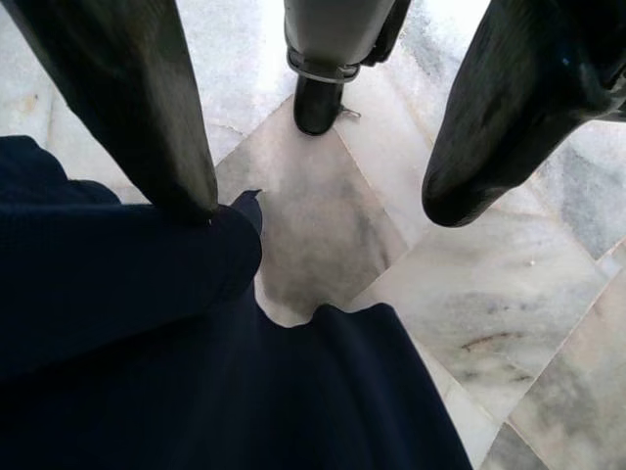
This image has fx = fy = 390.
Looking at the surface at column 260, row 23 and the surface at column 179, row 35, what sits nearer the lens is the surface at column 179, row 35.
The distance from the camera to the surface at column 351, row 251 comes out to 25 in.
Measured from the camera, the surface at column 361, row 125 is 24 in away.
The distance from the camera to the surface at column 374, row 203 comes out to 24 in.
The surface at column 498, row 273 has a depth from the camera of 25 in.
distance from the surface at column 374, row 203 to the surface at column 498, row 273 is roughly 9 in
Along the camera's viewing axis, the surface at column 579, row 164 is 25 in out.
